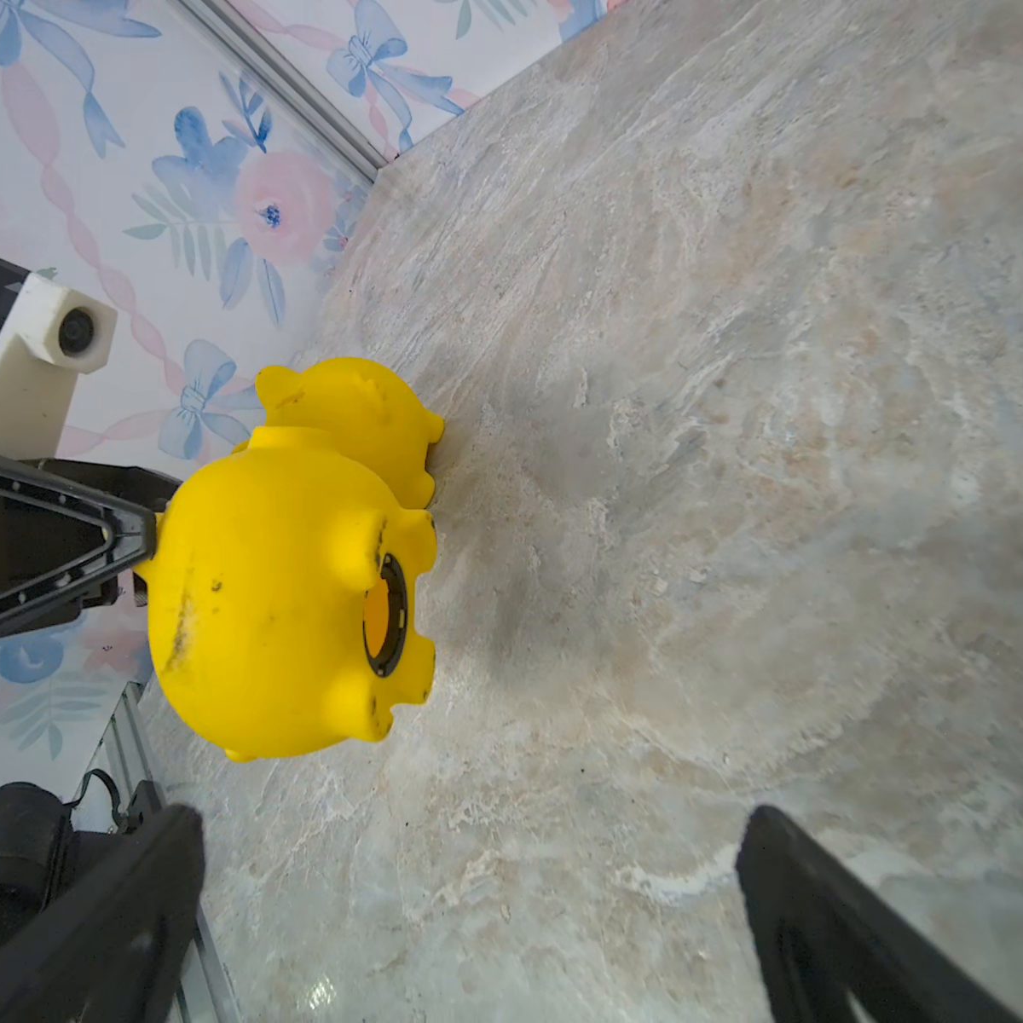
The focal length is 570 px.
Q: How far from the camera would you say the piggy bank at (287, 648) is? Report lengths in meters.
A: The camera is 0.184 m from the piggy bank at (287, 648).
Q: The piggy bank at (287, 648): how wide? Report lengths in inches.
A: Maybe 4.0 in.
